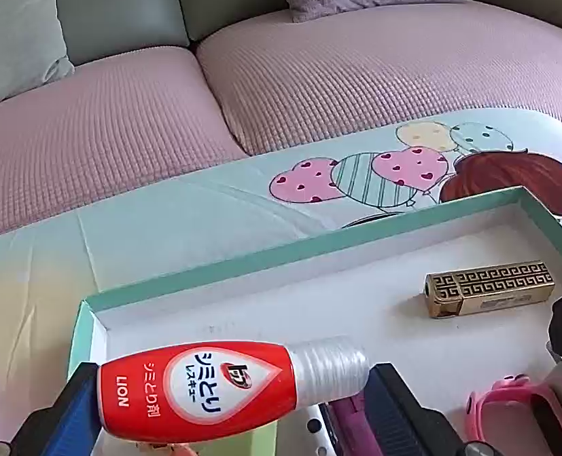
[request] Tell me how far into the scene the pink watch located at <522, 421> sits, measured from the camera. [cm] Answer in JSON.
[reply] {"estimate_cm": 16.4}
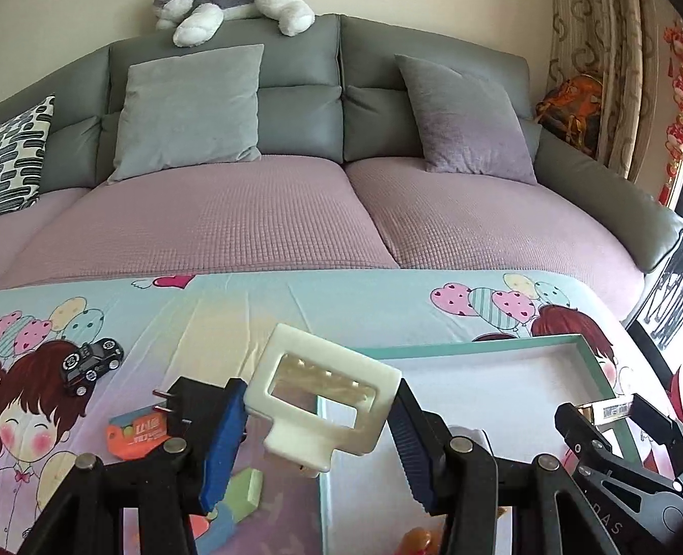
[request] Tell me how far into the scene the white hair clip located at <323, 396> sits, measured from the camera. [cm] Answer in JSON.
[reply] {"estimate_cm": 11.2}
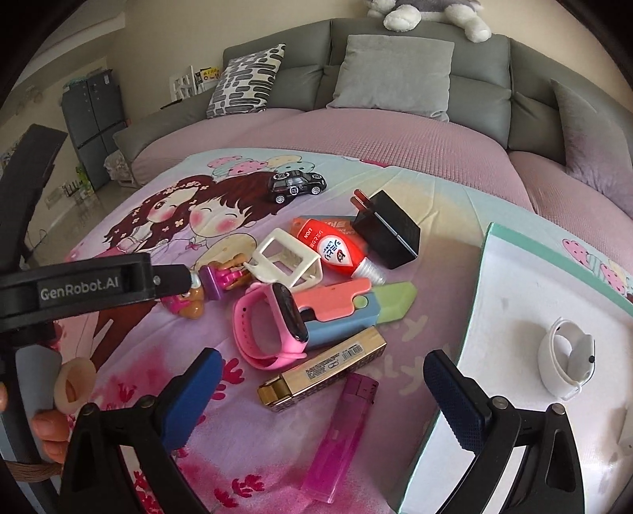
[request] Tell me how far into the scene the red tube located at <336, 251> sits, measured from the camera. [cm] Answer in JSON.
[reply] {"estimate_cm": 18.0}
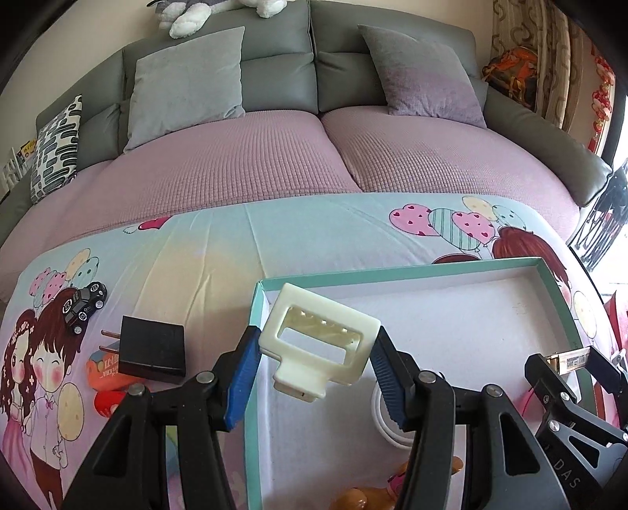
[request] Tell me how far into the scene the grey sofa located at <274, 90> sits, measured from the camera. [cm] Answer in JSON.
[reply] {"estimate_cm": 61.5}
